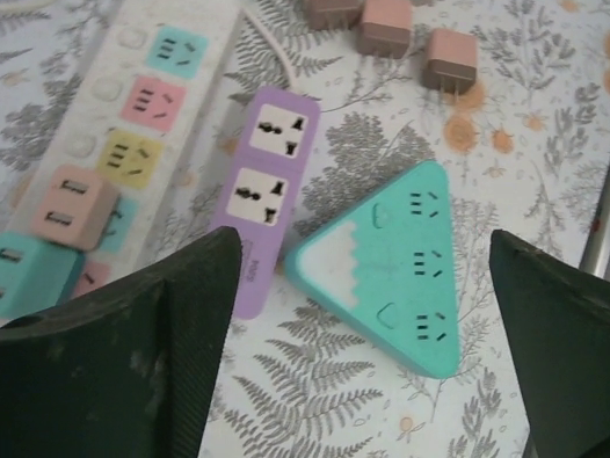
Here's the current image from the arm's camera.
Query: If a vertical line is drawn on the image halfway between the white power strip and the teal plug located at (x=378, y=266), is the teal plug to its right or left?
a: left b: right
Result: b
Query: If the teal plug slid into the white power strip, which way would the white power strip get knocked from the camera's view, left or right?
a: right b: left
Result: b
